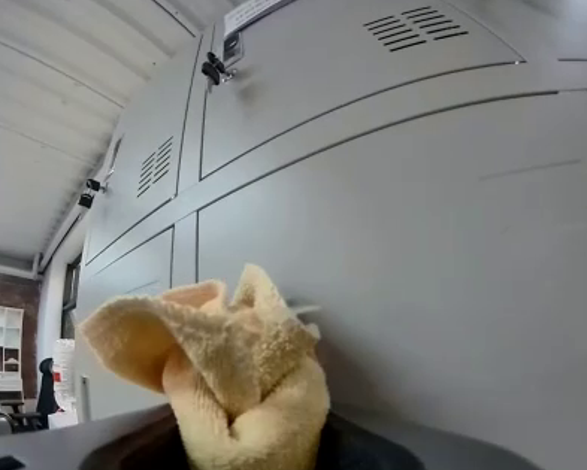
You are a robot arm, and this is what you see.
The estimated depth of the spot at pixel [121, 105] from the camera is 131.2 cm.
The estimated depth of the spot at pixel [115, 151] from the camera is 36.4 cm.
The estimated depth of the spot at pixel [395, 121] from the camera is 12.5 cm.
